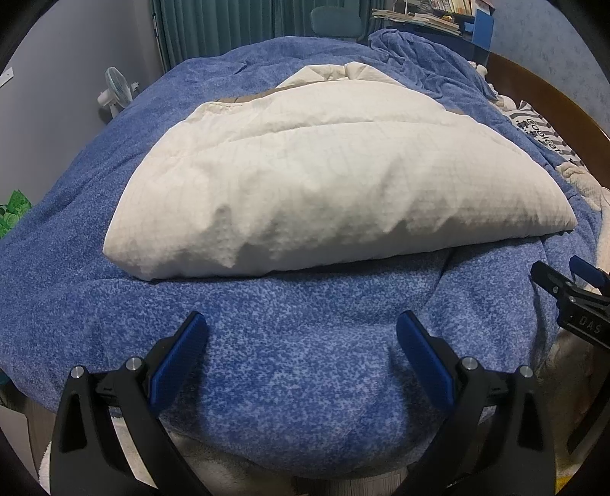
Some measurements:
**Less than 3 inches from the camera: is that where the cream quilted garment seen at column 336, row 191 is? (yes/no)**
No

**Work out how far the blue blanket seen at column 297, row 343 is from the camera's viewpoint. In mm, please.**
Roughly 123 millimeters

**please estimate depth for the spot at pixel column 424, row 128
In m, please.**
Roughly 0.160 meters

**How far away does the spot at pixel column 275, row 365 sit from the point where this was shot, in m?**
Roughly 0.109 meters

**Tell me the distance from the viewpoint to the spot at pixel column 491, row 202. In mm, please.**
Roughly 138 millimeters

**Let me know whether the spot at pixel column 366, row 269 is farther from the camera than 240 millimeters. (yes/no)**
No

